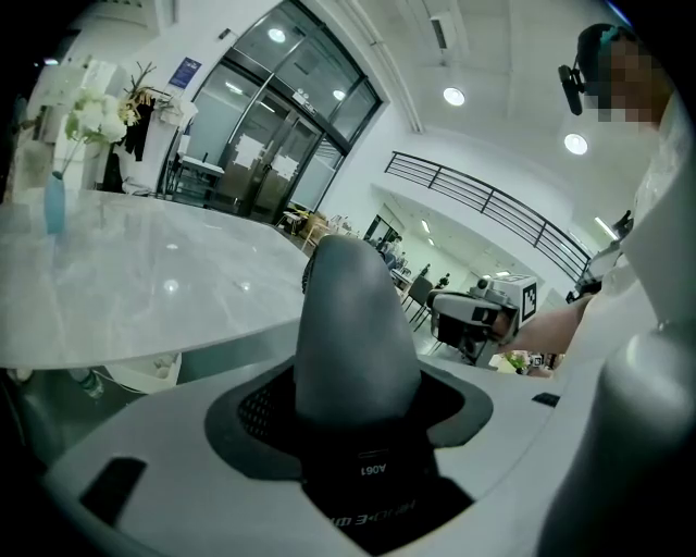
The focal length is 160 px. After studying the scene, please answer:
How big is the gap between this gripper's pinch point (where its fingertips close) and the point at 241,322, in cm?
23.7

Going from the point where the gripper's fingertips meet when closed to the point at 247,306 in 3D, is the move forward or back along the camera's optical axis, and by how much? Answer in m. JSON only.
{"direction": "forward", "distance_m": 0.179}

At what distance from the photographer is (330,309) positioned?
9.0cm

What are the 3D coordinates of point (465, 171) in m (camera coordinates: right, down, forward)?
(2.945, -2.656, 3.159)

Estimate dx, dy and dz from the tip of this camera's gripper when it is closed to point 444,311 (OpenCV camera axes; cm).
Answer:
(11.5, -1.0, 8.0)

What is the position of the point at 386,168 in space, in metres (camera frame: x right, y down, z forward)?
(1.121, -3.189, 4.205)

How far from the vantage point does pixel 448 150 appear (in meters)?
3.306

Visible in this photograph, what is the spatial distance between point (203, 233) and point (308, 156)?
11.813 feet

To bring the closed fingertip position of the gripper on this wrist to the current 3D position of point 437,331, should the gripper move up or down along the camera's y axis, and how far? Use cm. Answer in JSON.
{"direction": "down", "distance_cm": 3.2}

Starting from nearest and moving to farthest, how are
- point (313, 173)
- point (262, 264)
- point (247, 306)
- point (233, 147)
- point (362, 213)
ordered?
point (247, 306) → point (262, 264) → point (233, 147) → point (313, 173) → point (362, 213)

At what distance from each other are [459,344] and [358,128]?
4939mm

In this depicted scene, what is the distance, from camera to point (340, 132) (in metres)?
3.129

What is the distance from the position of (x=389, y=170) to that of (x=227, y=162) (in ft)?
13.173

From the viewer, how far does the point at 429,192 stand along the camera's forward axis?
3680mm

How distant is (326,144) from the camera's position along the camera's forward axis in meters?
3.163

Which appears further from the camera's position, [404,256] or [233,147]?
[404,256]

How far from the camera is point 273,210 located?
3.278 meters

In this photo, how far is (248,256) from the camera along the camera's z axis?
0.449 m

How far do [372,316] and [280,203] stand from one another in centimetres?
391.0

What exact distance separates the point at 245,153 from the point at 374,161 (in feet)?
10.443

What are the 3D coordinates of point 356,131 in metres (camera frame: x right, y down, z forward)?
(0.205, -3.701, 3.336)

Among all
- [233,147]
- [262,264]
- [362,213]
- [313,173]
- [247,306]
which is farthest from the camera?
[362,213]

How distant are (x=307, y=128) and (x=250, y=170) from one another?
1422 mm

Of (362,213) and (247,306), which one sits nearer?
(247,306)

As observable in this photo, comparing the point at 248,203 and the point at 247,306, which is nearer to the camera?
the point at 247,306

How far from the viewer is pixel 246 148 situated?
7.098ft

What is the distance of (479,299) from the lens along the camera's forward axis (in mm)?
211
